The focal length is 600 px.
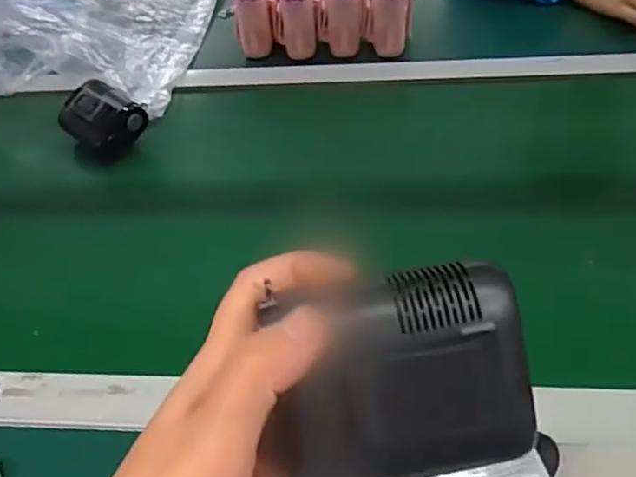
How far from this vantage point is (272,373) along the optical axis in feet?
0.54

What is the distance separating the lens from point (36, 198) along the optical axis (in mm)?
953

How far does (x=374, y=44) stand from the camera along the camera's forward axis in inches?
29.25

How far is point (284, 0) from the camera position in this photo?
722 millimetres

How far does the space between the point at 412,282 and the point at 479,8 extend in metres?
0.86

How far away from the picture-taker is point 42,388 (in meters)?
0.42

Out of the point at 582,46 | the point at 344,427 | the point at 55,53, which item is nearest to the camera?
the point at 344,427

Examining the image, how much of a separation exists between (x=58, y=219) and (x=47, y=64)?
36.5cm

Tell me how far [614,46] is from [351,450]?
80.7 cm

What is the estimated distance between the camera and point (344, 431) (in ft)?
0.57

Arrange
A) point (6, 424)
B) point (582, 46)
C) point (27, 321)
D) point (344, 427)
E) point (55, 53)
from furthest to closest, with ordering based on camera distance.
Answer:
point (27, 321) > point (582, 46) > point (55, 53) > point (6, 424) > point (344, 427)

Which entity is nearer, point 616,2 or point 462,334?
point 462,334

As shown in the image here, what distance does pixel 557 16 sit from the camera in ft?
2.82

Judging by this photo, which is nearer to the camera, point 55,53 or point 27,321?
point 55,53

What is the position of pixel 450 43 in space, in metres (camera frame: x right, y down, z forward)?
(0.220, -0.324, 0.988)

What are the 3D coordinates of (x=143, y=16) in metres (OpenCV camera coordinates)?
(-0.259, -0.330, 0.871)

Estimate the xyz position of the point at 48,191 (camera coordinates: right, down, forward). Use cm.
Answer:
(-44.2, -7.7, 96.5)

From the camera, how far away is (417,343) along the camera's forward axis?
18.0cm

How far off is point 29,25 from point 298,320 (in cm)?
64.8

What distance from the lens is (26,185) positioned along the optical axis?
36.51 inches

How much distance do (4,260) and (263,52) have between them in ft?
1.73

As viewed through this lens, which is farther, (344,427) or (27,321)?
(27,321)

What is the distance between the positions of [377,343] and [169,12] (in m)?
0.84
